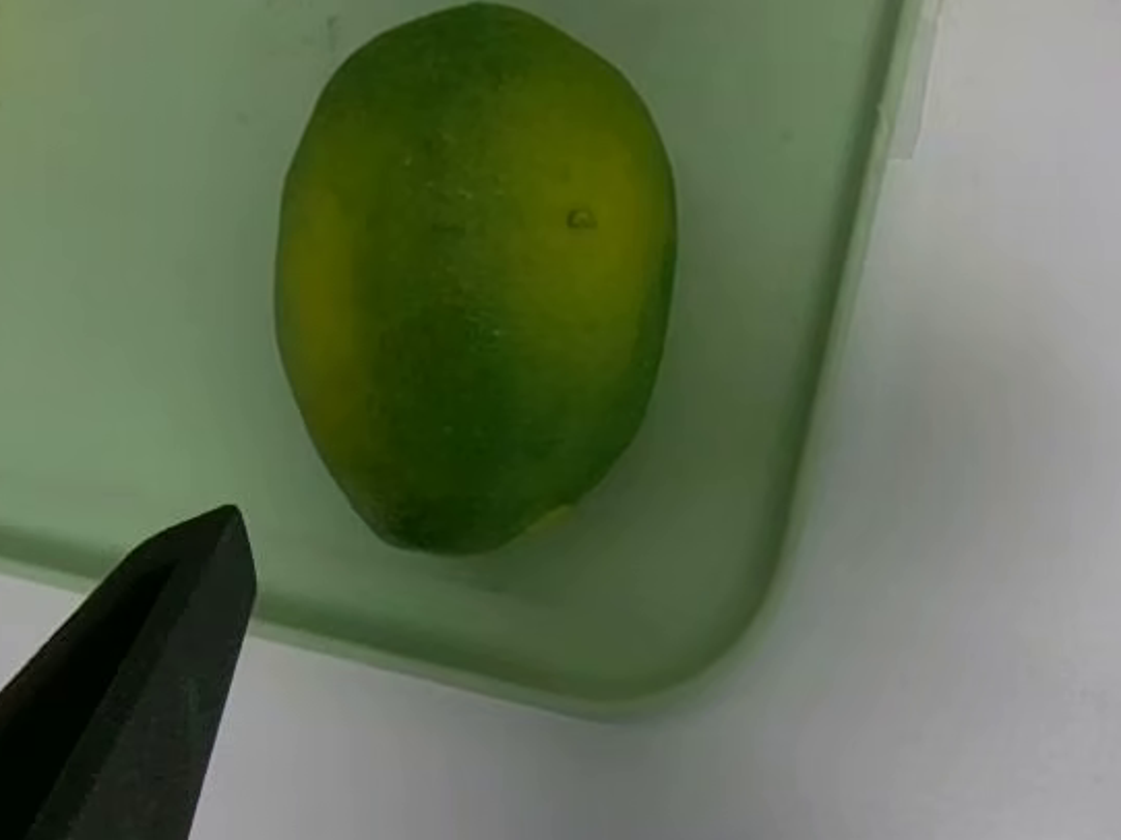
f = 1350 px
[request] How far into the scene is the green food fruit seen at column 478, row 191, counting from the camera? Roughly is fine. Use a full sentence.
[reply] In camera coordinates, the green food fruit seen at column 478, row 191 has a depth of 19 cm.
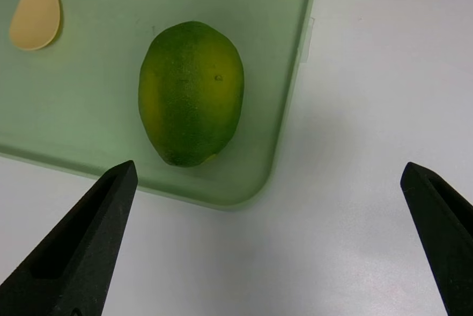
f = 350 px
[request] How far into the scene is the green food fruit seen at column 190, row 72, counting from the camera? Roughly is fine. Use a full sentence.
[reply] In camera coordinates, the green food fruit seen at column 190, row 72 has a depth of 18 cm.
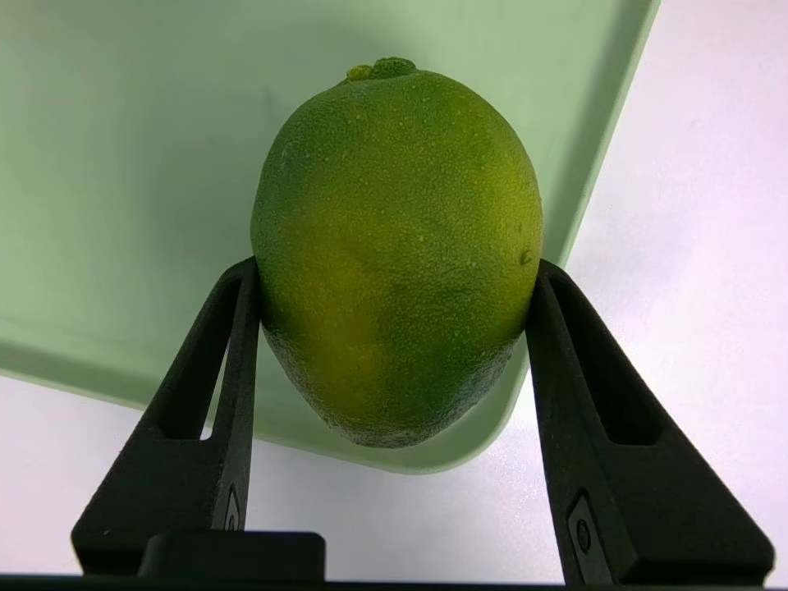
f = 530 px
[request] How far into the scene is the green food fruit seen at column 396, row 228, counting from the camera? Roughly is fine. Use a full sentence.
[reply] In camera coordinates, the green food fruit seen at column 396, row 228 has a depth of 10 cm.
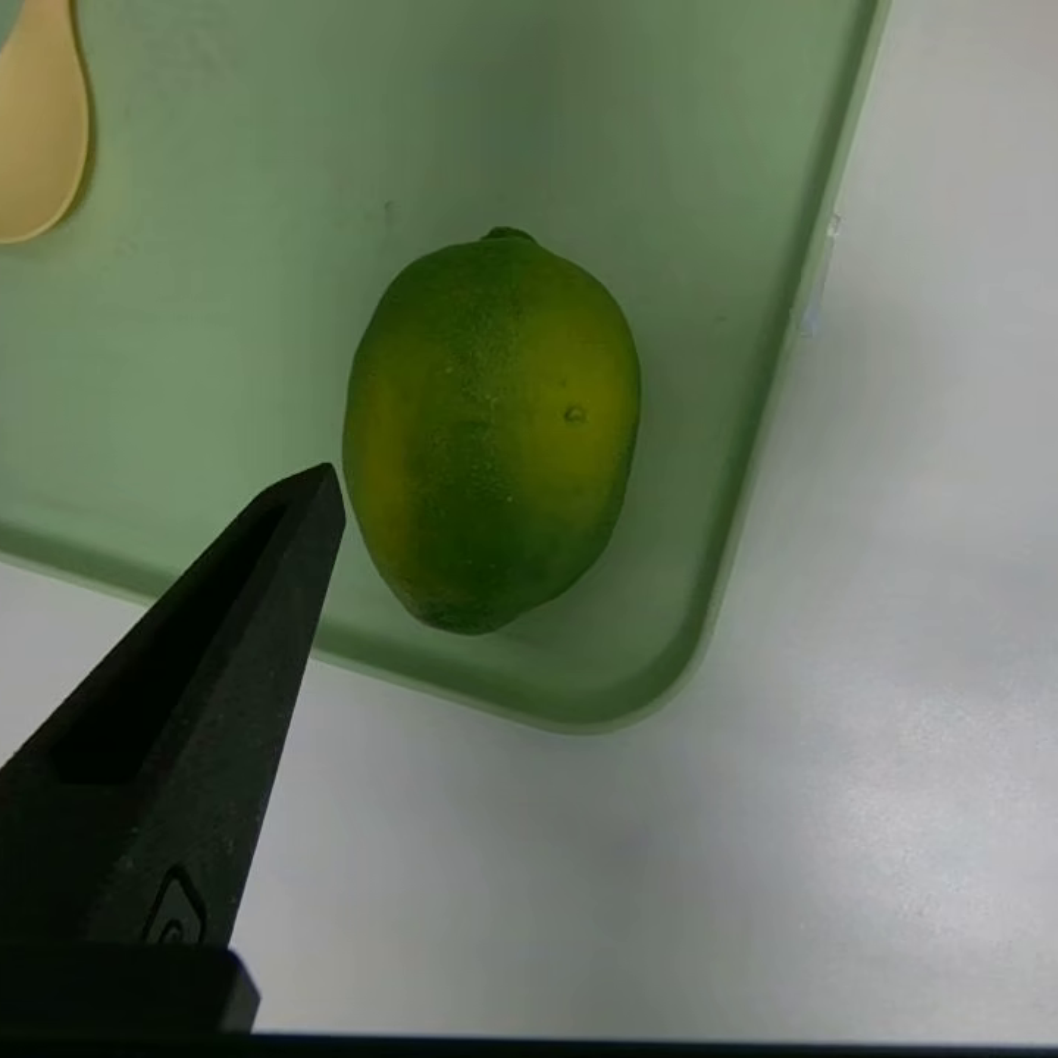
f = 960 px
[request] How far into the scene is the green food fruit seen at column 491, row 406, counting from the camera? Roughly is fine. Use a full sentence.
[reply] In camera coordinates, the green food fruit seen at column 491, row 406 has a depth of 18 cm.
